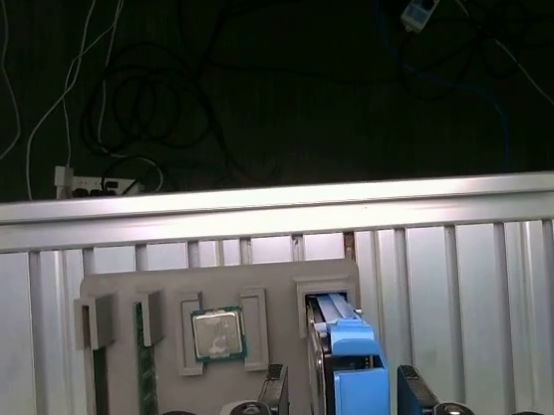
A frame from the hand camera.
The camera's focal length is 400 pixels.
Teleop here, how wide is the processor chip at (216, 334) so I can set the jaws, in centimeters? Digits only. 3.4
The processor chip at (216, 334) or the disk at (351, 382): which one is nearer the camera? disk
Depth estimate for the memory stick at (146, 367), please. In centimeters, please. Digits only. 27.3
dist the processor chip at (216, 334) to the disk at (351, 382), in centimeters? Digits only. 16.0
